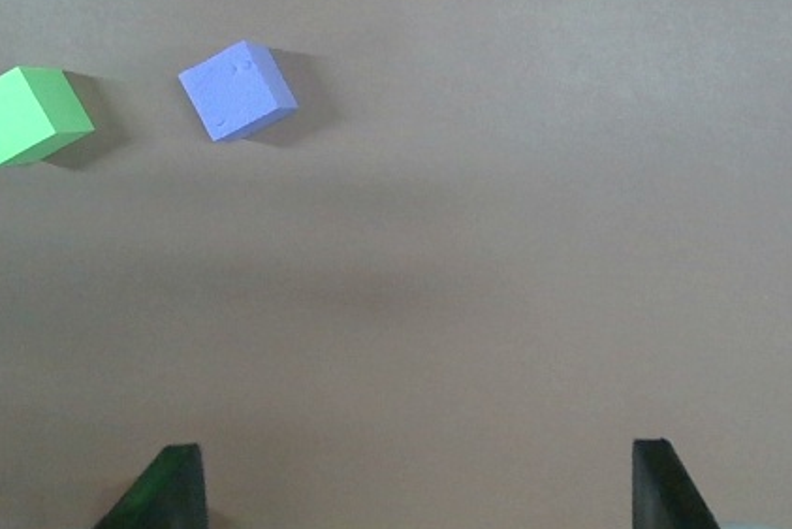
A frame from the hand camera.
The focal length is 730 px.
Between saying the purple block near x=241, y=96 is on the photo's right and saying it is on the photo's left, which is accurate, the first or the second? The second
Which way should the purple block near x=241, y=96 slide to get farther from the centre of the photo, right or left? Left
